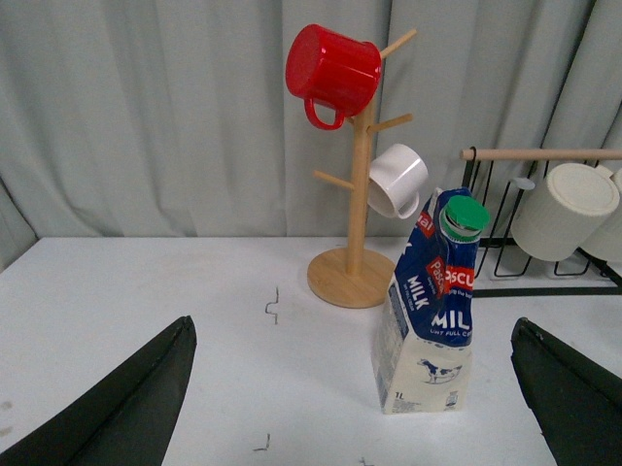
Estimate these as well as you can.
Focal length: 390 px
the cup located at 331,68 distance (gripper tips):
0.304 metres
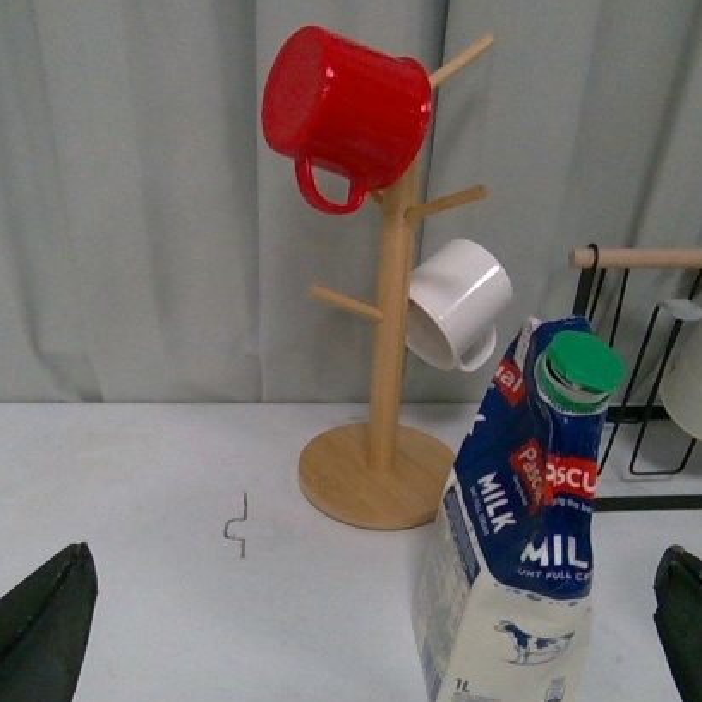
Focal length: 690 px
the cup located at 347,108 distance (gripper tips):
0.303 metres
